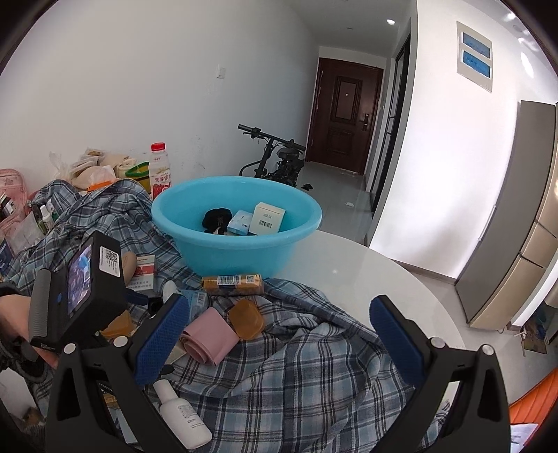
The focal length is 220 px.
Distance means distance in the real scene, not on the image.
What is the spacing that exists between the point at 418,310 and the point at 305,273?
0.25 metres

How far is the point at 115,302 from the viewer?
0.360 ft

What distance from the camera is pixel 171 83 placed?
80.9cm

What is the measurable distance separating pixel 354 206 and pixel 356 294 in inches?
94.71

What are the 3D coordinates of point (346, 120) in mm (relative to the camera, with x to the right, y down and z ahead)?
(1267, -2100, 3417)

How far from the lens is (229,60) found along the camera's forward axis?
1.12m

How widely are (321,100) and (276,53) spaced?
80.48 inches

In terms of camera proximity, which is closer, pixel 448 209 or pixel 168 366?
pixel 168 366

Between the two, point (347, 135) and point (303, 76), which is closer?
point (303, 76)

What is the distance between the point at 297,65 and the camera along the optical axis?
2.22m

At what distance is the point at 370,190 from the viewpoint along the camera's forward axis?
307.4 cm

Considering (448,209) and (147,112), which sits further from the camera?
(448,209)

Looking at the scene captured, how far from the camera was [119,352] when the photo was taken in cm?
5.4

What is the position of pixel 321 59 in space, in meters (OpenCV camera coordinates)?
(0.811, -3.225, 2.930)

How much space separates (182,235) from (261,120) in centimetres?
202.7

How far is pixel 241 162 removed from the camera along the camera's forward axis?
1.84 meters

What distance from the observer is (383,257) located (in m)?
0.48
